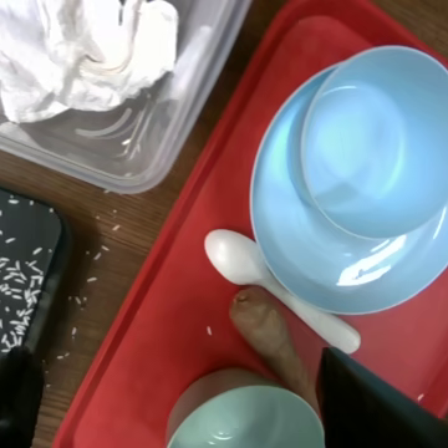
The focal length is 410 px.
**Starting at the middle of the photo, does the path to the plate at pixel (355, 274) head towards or away from the right border?**
towards

**Is the white napkin at pixel (75, 51) neither right of the centre nor in the exact middle of the photo?**
yes

